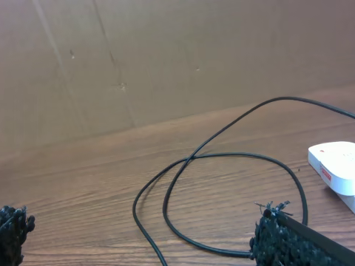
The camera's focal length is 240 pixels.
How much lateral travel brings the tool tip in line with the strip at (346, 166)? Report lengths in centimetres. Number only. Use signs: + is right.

22.9

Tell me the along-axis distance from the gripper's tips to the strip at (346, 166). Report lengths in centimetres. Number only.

15.9

